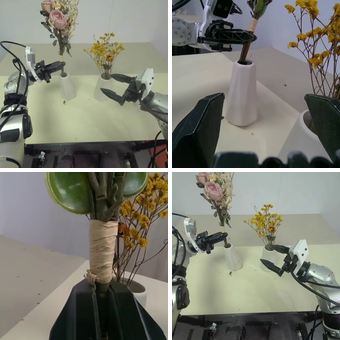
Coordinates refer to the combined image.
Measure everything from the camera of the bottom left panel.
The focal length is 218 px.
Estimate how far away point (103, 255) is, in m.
0.088
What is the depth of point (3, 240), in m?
0.855
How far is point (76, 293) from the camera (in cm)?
7.9
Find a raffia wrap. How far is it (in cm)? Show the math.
Pixel: (100, 250)
Edge pixels: (101, 283), (103, 222)
Size in pixels = sqrt((103 - 101)^2 + (283 - 222)^2) = 61 px
Actual size ≈ 2.5 cm
Distance = focal length * actual size / size in pixels = 218 * 2.5 / 61 = 8.9 cm
